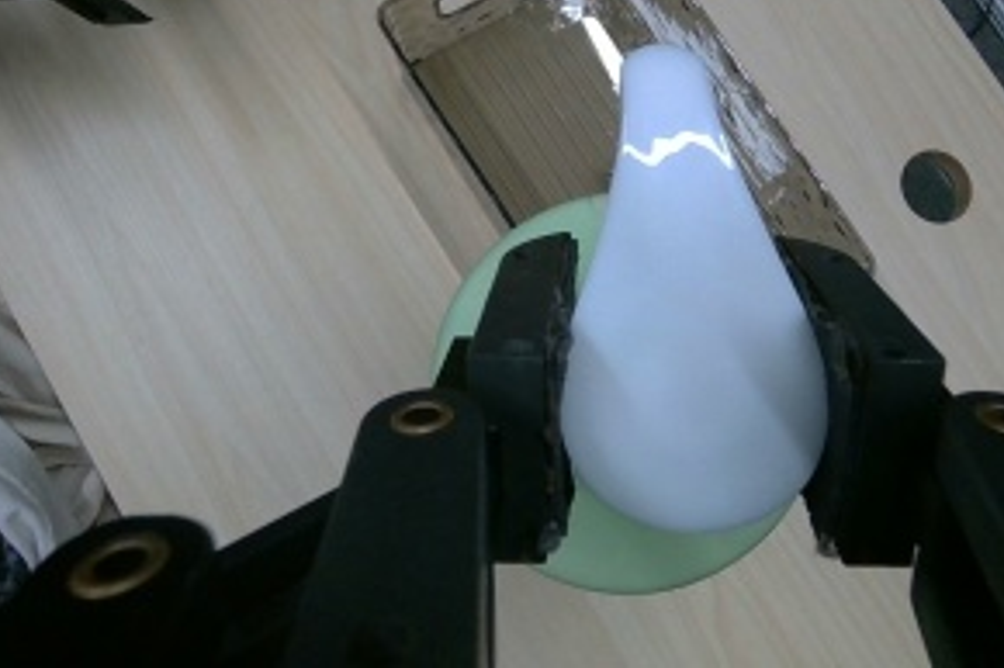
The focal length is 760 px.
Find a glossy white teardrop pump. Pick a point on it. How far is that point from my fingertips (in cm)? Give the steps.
Where the fingertips would meet: at (667, 295), depth ≈ 11.2 cm
Glossy white teardrop pump: at (694, 385), depth ≈ 8.7 cm
Ahead = object depth − fingertip depth = 8.7 − 11.2 = -2.5 cm
Right of the fingertips ≈ 0.1 cm
Down from the fingertips ≈ 0.9 cm
Distance = √(ahead² + right² + down²) = √((-2.5)² + 0.1² + 0.9²) = 2.7 cm
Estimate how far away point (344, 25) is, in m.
0.47
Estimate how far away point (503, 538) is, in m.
0.08
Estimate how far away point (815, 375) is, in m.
0.09
